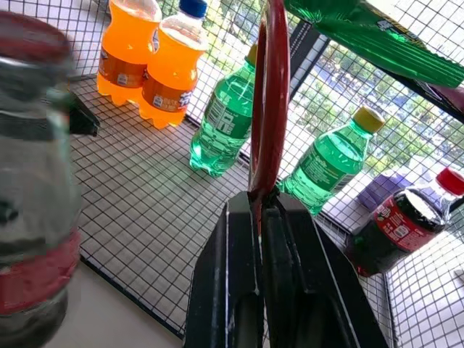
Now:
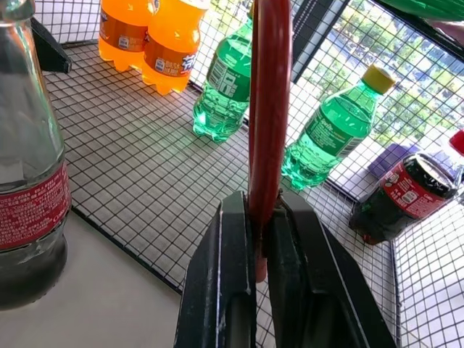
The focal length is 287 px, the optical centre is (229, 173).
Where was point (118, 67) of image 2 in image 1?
[115, 102]
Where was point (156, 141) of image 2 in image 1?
[154, 177]
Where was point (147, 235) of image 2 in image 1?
[147, 277]
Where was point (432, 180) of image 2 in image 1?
[422, 215]
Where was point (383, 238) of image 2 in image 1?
[376, 271]
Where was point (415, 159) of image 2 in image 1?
[404, 195]
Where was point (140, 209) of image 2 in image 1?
[139, 249]
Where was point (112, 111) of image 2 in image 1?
[110, 146]
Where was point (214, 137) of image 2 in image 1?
[210, 171]
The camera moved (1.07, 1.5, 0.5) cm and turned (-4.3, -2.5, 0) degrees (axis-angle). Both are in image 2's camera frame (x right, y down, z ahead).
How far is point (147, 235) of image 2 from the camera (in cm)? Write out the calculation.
Same point in image 1: (147, 277)
Lens distortion: small
Corrected for the turn = (147, 277) rotated by (4.3, 2.5, 0) degrees = (162, 252)
Shift in y = 252 - 235 = 17 px
Pixels from centre = 252 - 173 = 79 px
Depth = (focal length * move down - pixels from centre * move ahead) / shift = (287 * 1.5 - 79 * 0.5) / 17 = (430.5 - 39.5) / 17 = 391 / 17 = 23.0 cm
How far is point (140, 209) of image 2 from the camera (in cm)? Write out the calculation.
Same point in image 1: (139, 249)
Lens distortion: small
Corrected for the turn = (139, 249) rotated by (4.3, 2.5, 0) degrees = (154, 226)
Shift in y = 226 - 209 = 17 px
Pixels from centre = 226 - 173 = 53 px
Depth = (focal length * move down - pixels from centre * move ahead) / shift = (287 * 1.5 - 53 * 0.5) / 17 = (430.5 - 26.5) / 17 = 404 / 17 = 23.8 cm
